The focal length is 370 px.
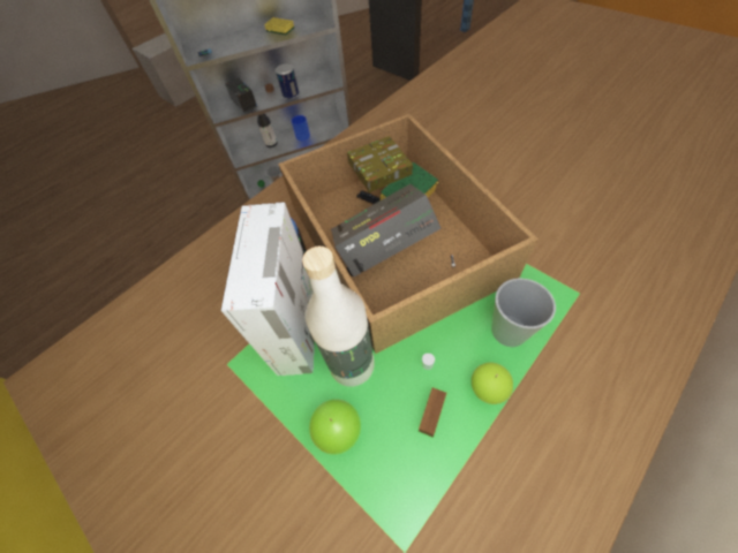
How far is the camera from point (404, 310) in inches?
21.72

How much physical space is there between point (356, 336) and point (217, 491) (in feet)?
1.039

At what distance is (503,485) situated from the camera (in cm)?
51.1

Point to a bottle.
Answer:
[337,322]

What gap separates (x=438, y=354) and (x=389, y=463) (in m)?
0.186

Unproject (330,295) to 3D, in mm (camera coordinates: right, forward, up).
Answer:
(-42, 405, -21)

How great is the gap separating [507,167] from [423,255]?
12.67 inches

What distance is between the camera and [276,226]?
0.492 metres

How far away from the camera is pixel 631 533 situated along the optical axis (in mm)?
596

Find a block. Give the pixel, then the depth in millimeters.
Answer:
[432, 413], 548 millimeters

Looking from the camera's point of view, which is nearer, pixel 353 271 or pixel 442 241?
pixel 353 271

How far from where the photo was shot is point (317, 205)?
0.828 meters

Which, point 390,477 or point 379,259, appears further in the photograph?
point 379,259

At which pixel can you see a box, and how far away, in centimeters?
(384, 229), 59.9 centimeters

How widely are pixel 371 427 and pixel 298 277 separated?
256mm

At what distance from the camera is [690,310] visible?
631 millimetres

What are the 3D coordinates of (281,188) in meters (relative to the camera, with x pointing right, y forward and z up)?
(-0.205, 0.873, 0.208)

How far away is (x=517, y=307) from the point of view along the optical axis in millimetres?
622

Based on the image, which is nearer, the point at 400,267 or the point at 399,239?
the point at 399,239

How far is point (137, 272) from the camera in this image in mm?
1714
